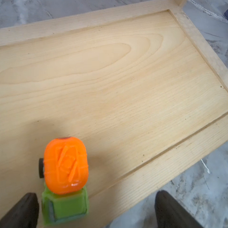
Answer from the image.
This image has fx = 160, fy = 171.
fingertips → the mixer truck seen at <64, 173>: 1.0 inches
